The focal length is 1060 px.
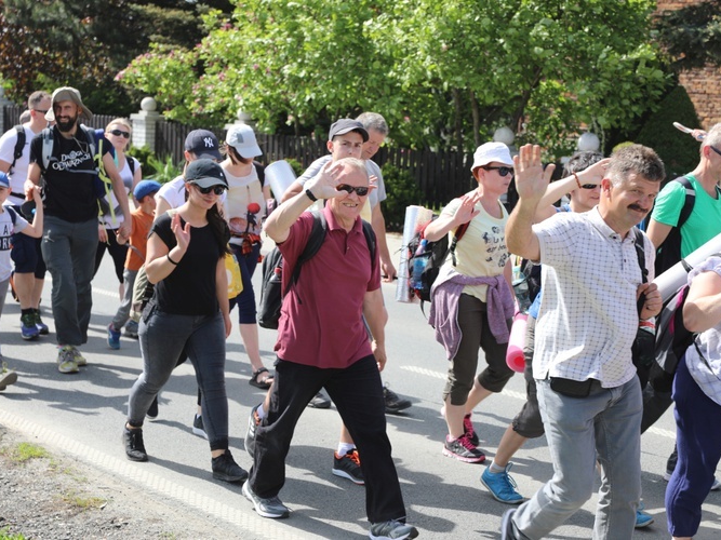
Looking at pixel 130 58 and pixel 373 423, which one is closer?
pixel 373 423

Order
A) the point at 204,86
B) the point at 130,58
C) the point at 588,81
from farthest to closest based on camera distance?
the point at 130,58 > the point at 204,86 > the point at 588,81

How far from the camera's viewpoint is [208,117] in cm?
2514

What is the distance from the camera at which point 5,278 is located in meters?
7.90

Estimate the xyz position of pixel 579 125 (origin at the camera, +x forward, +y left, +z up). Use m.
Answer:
(20.68, -4.27, 2.81)

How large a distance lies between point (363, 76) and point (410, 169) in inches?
77.3

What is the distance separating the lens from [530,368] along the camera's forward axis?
5427 millimetres

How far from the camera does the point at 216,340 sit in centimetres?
585

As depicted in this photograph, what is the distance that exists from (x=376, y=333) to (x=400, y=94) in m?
13.1

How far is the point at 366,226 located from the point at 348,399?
84 centimetres

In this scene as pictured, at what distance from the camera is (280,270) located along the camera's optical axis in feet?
18.6

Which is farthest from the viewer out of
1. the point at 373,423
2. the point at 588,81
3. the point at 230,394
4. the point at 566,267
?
the point at 588,81

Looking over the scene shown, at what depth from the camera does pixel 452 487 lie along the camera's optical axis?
19.2ft

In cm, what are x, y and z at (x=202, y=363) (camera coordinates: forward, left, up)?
(579, 86, -51)

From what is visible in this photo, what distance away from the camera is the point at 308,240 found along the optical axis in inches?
193

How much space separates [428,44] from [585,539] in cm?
1224

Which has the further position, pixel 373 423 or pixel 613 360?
pixel 373 423

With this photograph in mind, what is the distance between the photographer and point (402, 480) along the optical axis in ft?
19.6

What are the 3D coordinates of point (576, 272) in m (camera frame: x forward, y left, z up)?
(4.20, -0.85, -0.01)

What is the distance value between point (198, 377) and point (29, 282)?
3655 mm

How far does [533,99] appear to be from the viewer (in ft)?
60.4

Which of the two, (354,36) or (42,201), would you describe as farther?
(354,36)

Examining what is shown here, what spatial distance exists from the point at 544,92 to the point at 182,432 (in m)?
12.9
